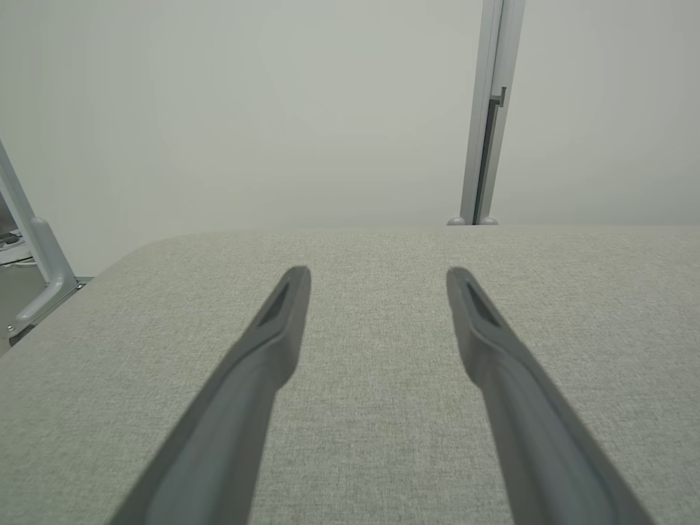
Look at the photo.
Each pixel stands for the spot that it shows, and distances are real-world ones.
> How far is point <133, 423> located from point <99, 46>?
about 29.0 inches
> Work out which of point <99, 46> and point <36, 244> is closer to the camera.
point <99, 46>
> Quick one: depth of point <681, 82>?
about 22.0 inches
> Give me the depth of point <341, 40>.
about 24.1 inches
